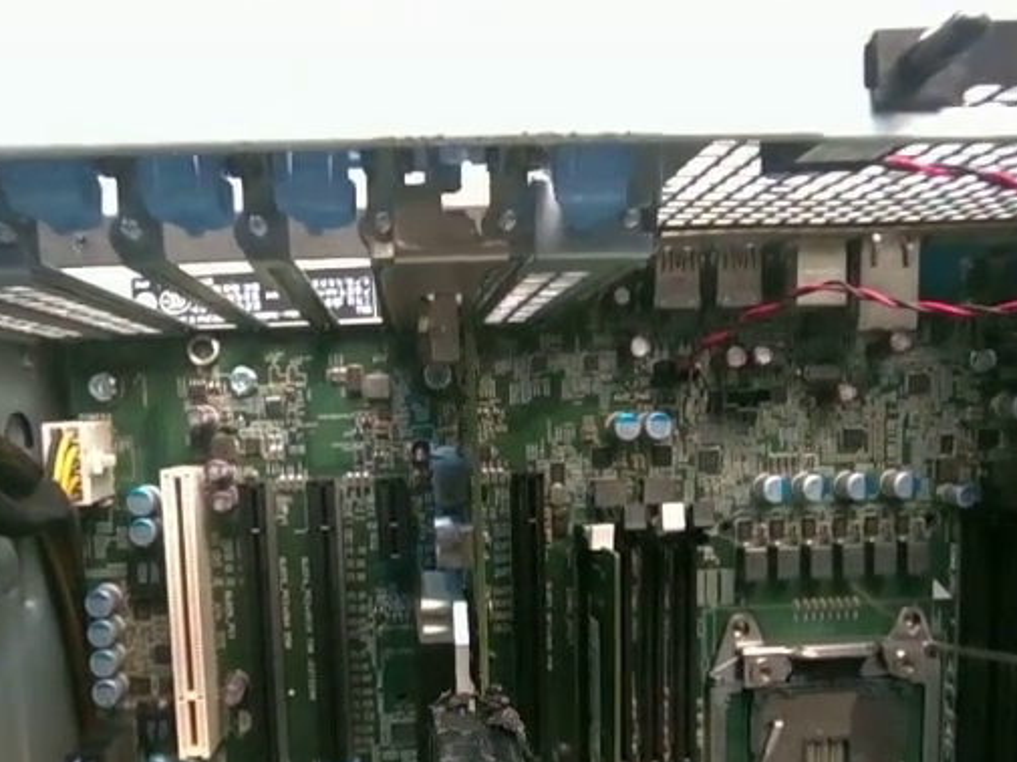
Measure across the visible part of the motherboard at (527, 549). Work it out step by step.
Physical span: about 27.5 cm
Opposite edges: (85, 528), (960, 571)
Span in the image = sqrt((960 - 85)^2 + (571 - 528)^2) = 876 px
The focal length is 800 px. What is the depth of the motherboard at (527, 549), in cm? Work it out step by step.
Depth = focal length * physical span / span in the image = 800 * 27.5 / 876 = 25.1 cm
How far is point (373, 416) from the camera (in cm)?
24.0
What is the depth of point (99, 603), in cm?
23.4
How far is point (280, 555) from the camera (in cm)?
24.3
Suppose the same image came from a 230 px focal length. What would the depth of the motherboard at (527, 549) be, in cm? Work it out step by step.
Depth = focal length * physical span / span in the image = 230 * 27.5 / 876 = 7.2 cm
